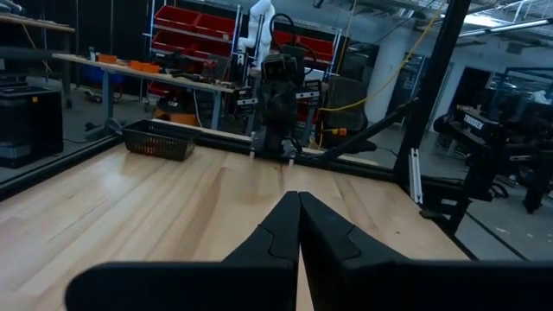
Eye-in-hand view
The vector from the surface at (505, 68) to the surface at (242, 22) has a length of 4.44 m.
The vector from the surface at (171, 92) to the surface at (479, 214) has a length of 3.77 m.
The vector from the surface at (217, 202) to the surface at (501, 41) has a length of 5.99 m.
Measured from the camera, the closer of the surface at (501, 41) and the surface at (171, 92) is the surface at (171, 92).
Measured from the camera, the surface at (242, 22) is 3.73 m away.
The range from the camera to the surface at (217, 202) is 0.49 m.
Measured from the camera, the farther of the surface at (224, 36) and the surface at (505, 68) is the surface at (505, 68).
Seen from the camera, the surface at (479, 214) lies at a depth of 3.19 m.
